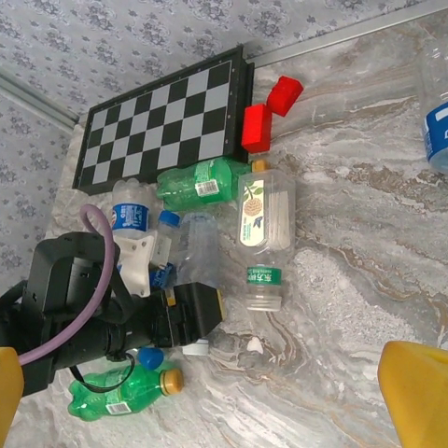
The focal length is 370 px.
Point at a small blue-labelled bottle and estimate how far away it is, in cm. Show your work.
Position in the image: (130, 217)
Opposite edges: (113, 207), (150, 209)
Size in the image = √((150 - 113)² + (209 - 207)²) = 37 px
Physical size ≈ 5.7 cm
Depth = focal length × physical size / size in the image = 370 × 5.7 / 37 = 57.0 cm
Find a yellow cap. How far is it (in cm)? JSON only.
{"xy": [171, 382], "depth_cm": 45.8}
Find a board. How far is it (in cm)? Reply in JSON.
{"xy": [162, 121], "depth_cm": 59.8}
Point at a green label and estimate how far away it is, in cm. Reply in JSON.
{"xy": [264, 275], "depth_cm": 41.2}
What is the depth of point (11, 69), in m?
0.747
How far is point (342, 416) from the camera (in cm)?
36.2
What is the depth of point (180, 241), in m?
0.552
